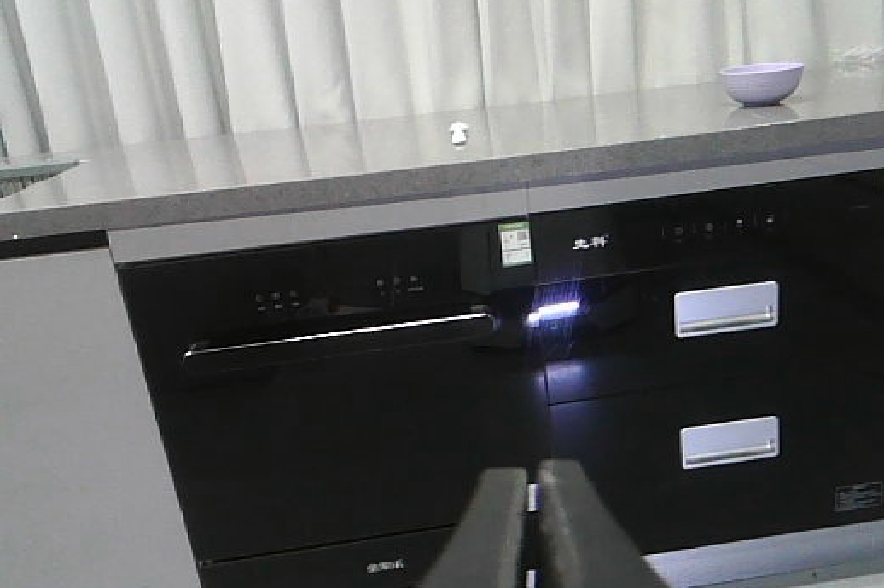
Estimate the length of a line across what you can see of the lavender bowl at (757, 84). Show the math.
Actual span ≈ 11.5 cm
Opposite edges: (725, 87), (800, 82)
Apparent span = sqrt((800 - 725)^2 + (87 - 82)^2) = 75 px
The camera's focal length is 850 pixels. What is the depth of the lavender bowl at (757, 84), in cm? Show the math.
Depth = focal length * actual span / apparent span = 850 * 11.5 / 75 = 130.3 cm
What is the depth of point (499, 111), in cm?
167.4
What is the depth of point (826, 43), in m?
1.833
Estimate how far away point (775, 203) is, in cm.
127.1
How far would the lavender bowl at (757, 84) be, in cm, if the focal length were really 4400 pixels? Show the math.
Depth = focal length * actual span / apparent span = 4400 * 11.5 / 75 = 674.7 cm
